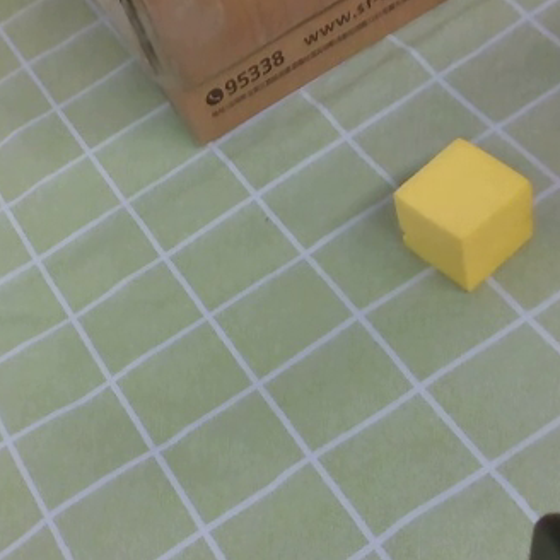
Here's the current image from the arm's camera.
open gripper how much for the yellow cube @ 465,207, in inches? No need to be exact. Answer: 2 inches
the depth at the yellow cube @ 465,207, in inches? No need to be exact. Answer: 15 inches
